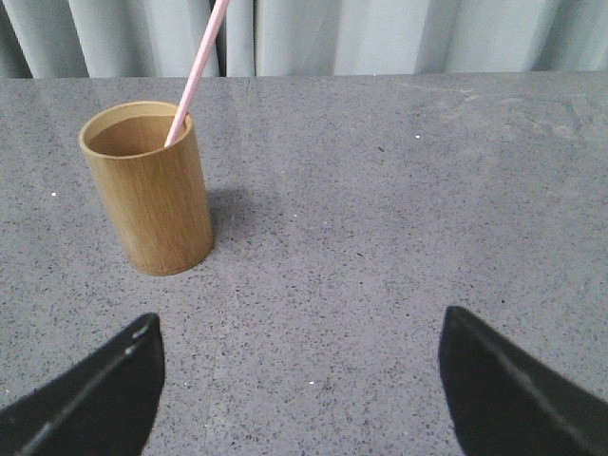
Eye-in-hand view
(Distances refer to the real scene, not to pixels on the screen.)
<question>Can you measure the spot at pixel (x=253, y=15) to the spot at pixel (x=414, y=365)? Tell me briefly.</question>
<answer>About 19.9 inches.</answer>
<question>How far apart, point to point, are the spot at pixel (x=313, y=293) and the spot at pixel (x=300, y=59)? Tell me briefly.</question>
<answer>16.6 inches or so.</answer>
<question>Which of the spot at pixel (x=353, y=241) and the spot at pixel (x=339, y=42) is the camera farther from? Tell me briefly.</question>
<answer>The spot at pixel (x=339, y=42), by depth.</answer>
<question>Estimate the distance that separates the spot at pixel (x=316, y=128) and the spot at pixel (x=339, y=42). Tell me briefly.</question>
<answer>My estimate is 7.5 inches.</answer>
<question>is the spot at pixel (x=316, y=128) closer than 10 inches to the camera</question>
<answer>no</answer>
<question>Depth check: which is nearer the camera, the spot at pixel (x=414, y=365) or the spot at pixel (x=253, y=15)? Tell me briefly.</question>
<answer>That's the spot at pixel (x=414, y=365).</answer>
<question>From this vantage point, how far off is the spot at pixel (x=300, y=59)? Tell me briefly.</question>
<answer>About 27.3 inches from the camera.</answer>
<question>What distance is the spot at pixel (x=313, y=293) from the camera at? Tell me briefly.</question>
<answer>Somewhere near 15.7 inches.</answer>
